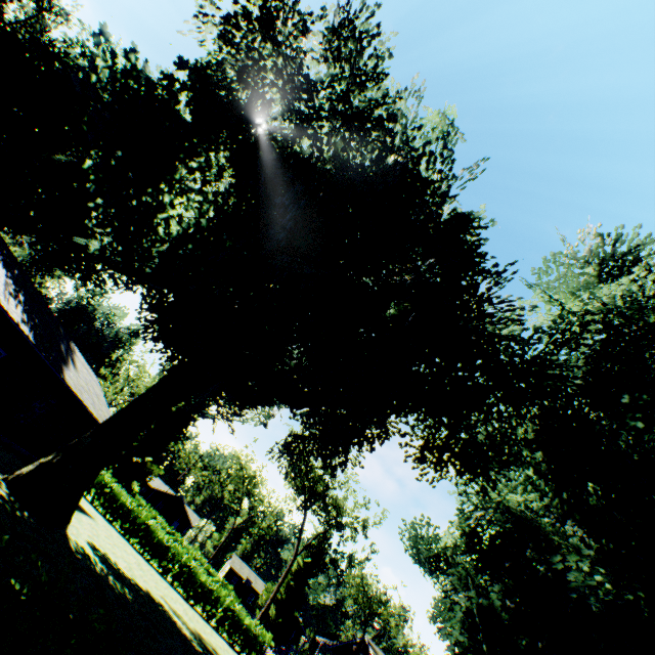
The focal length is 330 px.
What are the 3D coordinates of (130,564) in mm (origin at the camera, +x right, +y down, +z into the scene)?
(-10687, 12852, 17766)

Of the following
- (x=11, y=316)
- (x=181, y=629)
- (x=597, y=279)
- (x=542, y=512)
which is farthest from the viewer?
(x=542, y=512)

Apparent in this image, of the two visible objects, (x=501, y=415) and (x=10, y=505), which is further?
(x=501, y=415)

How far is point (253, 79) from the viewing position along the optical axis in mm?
14133

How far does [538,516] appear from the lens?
24.7 meters

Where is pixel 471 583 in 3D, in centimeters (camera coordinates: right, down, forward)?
(1020, 1819, 2323)

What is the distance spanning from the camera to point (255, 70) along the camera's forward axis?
1315 cm

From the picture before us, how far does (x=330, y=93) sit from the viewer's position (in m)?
17.4

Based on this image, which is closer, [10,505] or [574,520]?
[10,505]

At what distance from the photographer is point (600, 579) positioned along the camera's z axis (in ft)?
50.5

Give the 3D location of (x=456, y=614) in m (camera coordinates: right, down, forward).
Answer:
(8.66, 19.20, 21.91)

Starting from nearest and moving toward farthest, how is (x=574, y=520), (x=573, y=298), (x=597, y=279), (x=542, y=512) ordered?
(x=573, y=298) < (x=597, y=279) < (x=574, y=520) < (x=542, y=512)

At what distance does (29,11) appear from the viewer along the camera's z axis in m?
23.4

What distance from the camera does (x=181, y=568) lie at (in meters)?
24.5

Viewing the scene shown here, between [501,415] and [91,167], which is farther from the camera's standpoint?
[501,415]

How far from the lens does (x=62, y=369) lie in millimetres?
16750

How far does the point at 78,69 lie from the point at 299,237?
26592 mm

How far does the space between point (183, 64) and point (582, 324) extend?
22.5 metres

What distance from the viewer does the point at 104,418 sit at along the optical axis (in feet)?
73.8

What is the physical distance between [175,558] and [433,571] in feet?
68.5

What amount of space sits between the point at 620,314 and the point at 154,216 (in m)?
22.4

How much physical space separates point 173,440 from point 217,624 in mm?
25810

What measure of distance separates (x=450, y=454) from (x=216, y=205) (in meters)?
18.0
